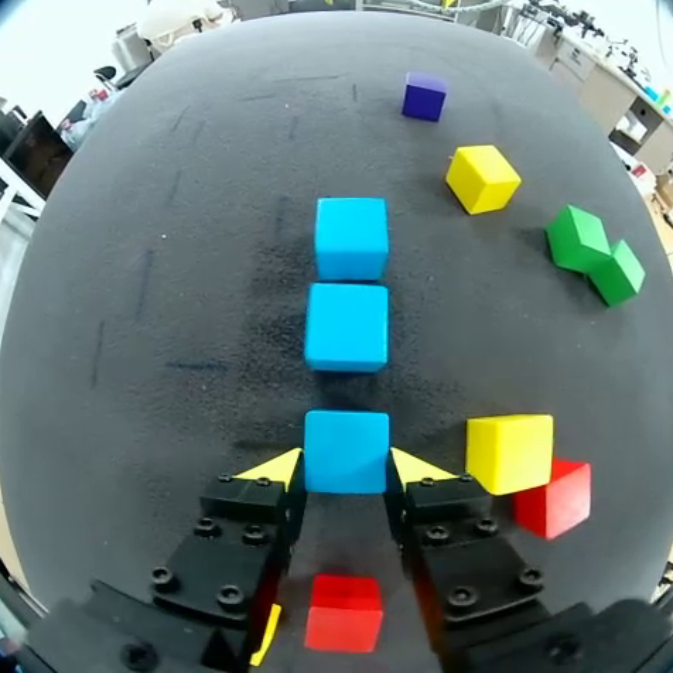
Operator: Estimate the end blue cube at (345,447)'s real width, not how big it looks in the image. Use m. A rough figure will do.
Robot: 0.03
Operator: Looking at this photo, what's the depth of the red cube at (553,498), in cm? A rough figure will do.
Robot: 9
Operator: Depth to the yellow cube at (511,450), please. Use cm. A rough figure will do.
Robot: 10
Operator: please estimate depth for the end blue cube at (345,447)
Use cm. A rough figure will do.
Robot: 10
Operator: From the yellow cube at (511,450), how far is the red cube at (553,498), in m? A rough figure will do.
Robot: 0.04
